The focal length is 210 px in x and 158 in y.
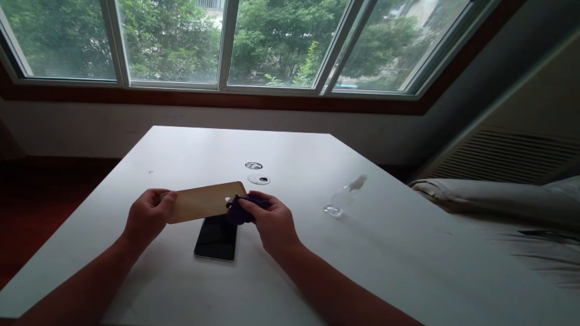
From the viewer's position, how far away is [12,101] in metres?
0.990

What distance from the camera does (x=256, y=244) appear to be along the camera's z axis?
40.1 centimetres

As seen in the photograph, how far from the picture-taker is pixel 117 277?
0.698 ft

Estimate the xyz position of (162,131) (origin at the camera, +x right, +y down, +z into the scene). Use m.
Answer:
(-0.588, -0.216, 0.888)

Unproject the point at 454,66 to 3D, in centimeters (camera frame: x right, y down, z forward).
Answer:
(105.1, -88.4, 215.7)

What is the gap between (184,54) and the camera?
19.023 ft

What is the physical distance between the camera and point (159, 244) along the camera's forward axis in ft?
1.066

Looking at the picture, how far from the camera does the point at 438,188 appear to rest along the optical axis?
158.3 centimetres

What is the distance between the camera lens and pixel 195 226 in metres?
0.387

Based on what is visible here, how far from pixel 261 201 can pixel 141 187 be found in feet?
1.110

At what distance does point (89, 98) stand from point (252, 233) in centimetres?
211.1

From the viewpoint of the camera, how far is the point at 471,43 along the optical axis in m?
2.087

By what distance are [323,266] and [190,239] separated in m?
0.229

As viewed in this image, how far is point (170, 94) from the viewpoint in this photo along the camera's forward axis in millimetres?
1667

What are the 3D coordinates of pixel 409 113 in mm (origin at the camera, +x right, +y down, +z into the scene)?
(991, -589, 2600)

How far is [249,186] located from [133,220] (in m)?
0.355
